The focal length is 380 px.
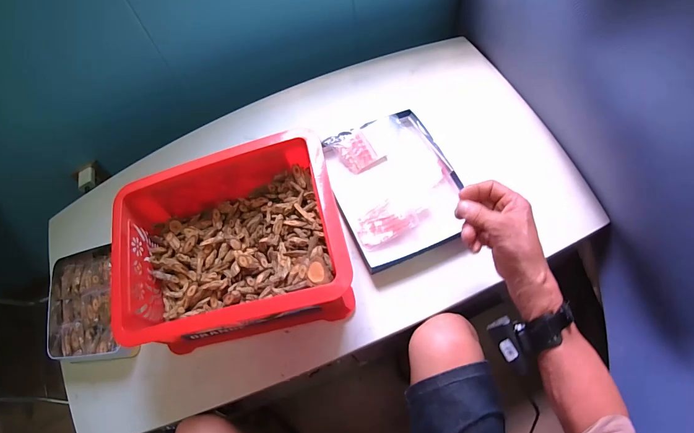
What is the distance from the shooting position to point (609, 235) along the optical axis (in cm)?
53.4

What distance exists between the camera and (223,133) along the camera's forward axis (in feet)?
2.093

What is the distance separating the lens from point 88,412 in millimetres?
453

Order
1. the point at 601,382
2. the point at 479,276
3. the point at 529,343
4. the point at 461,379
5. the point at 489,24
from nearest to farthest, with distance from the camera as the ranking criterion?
1. the point at 601,382
2. the point at 529,343
3. the point at 461,379
4. the point at 479,276
5. the point at 489,24

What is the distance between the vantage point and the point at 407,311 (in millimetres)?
504

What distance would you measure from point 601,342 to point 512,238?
0.434 meters

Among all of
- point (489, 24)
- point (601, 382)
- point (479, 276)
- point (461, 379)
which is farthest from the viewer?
point (489, 24)

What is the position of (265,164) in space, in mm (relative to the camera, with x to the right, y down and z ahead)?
(-107, -71, 493)

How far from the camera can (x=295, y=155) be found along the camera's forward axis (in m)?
0.485

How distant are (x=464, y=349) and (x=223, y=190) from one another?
0.385 metres

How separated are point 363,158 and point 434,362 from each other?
31.9cm

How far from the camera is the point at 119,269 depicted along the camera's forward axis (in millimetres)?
418

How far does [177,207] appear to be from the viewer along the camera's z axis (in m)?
0.520

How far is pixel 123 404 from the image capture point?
46.2cm

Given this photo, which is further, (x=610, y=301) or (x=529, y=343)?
(x=610, y=301)

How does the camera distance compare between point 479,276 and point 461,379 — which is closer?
point 461,379

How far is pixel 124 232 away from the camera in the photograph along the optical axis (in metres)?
0.447

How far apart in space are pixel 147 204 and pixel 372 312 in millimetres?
350

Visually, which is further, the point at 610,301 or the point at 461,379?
the point at 610,301

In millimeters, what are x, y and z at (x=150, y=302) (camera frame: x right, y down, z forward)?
(-269, 109, 460)

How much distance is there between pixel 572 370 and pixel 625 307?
10.99 inches

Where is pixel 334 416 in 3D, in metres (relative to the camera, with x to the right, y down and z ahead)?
(-0.029, 0.478, 0.823)

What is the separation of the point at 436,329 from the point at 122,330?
1.304 feet
